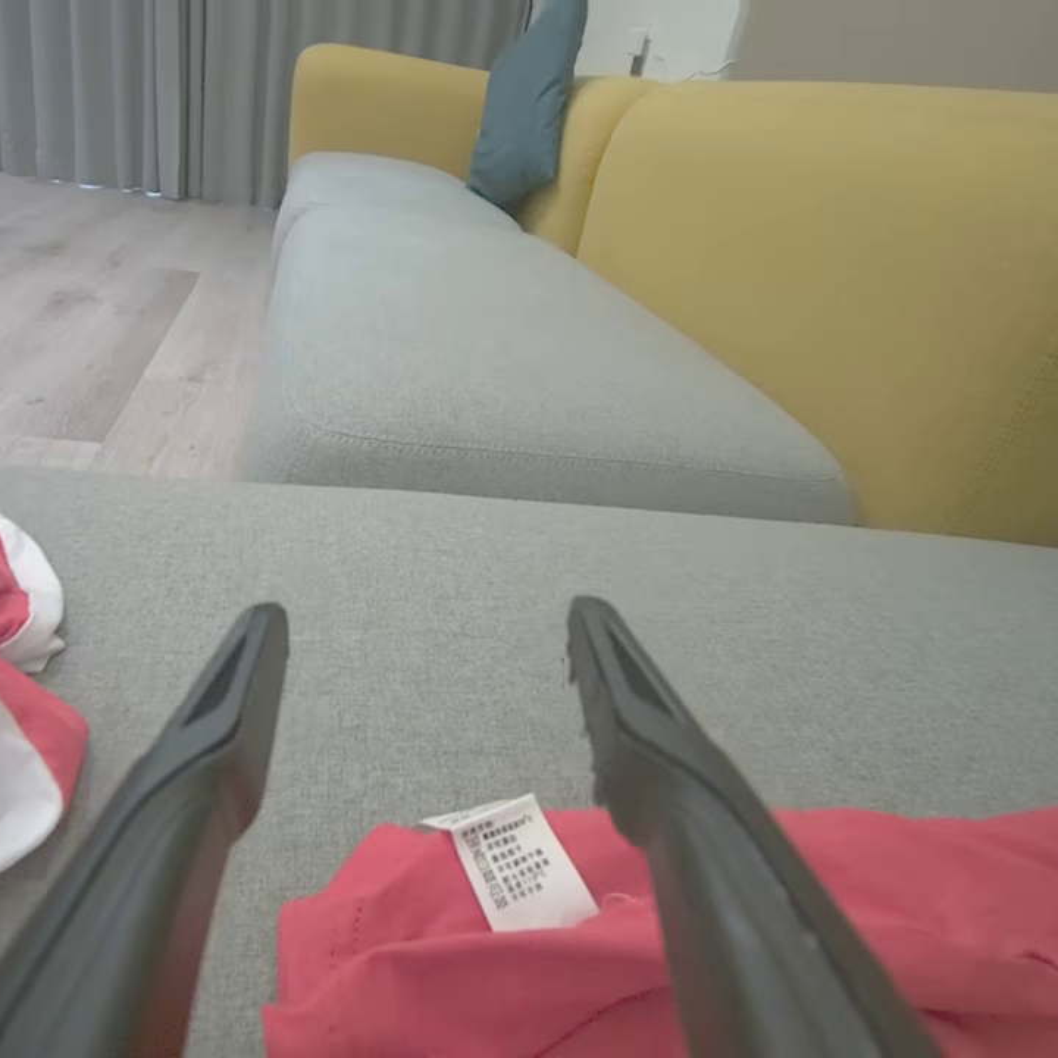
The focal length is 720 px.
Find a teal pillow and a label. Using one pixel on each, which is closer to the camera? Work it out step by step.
Teal pillow: at (526, 102), depth ≈ 164.1 cm
Label: at (520, 864), depth ≈ 17.9 cm
Comparison: 17.9 < 164.1
Closer: label
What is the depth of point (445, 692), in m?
0.27
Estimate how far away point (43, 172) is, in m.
3.16
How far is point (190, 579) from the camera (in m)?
0.31
